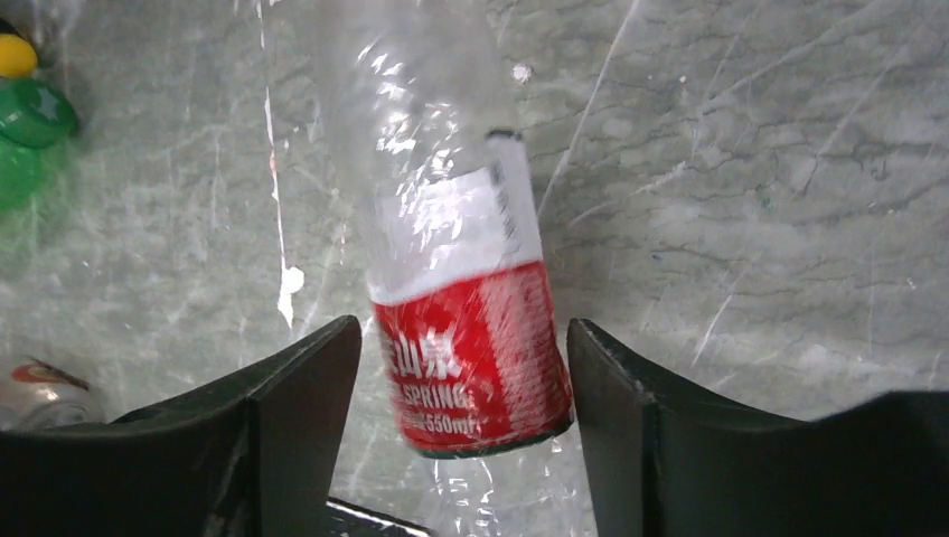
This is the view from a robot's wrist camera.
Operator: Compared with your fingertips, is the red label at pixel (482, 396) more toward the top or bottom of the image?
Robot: The red label at pixel (482, 396) is closer to the bottom edge than the fingertips.
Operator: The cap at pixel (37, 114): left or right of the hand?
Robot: That's left.
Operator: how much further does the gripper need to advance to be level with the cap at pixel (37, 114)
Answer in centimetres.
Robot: It's 12.7 centimetres.
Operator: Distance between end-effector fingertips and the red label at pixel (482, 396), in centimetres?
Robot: approx 3.2 centimetres
